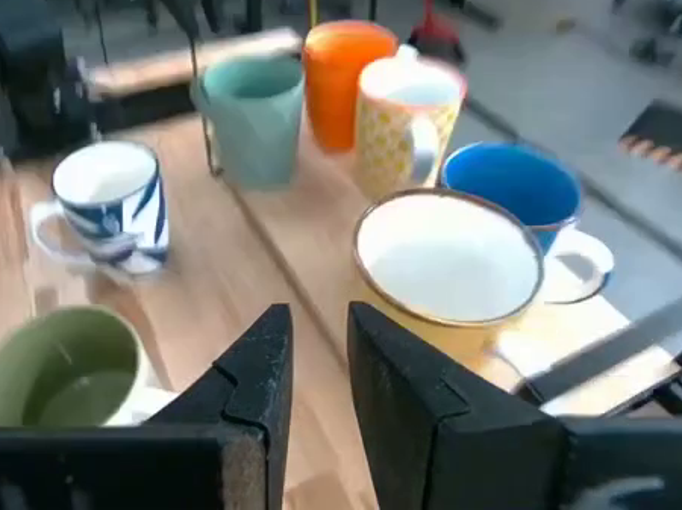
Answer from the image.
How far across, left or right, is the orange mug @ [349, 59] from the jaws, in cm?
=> Just about 5.8cm to the right.
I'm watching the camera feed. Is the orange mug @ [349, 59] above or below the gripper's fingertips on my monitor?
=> In the 2D image, the orange mug @ [349, 59] is above the gripper's fingertips.
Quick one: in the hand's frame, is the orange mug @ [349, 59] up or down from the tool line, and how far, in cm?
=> You'd move 5.0cm up.
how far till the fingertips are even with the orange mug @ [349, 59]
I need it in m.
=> 0.389m in the pointing direction.
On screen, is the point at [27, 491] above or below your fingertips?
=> In the picture, the point at [27, 491] is below the fingertips.
